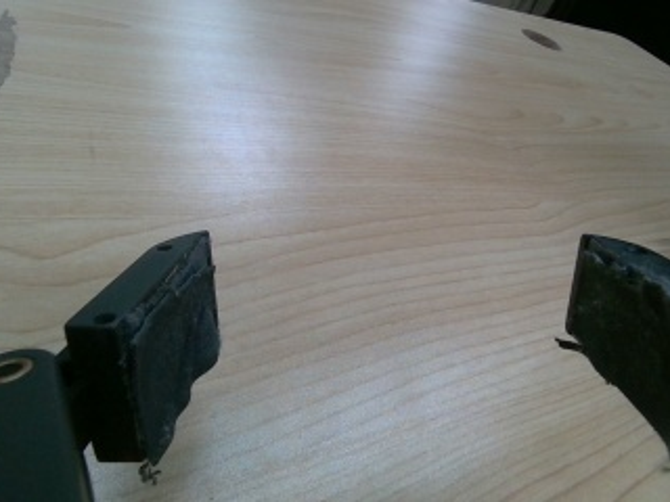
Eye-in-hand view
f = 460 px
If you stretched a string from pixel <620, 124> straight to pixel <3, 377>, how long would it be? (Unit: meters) 0.432 m
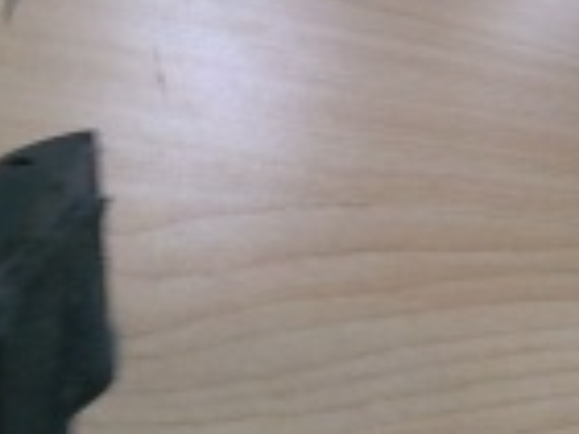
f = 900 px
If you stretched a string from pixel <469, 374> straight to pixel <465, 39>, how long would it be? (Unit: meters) 0.133 m
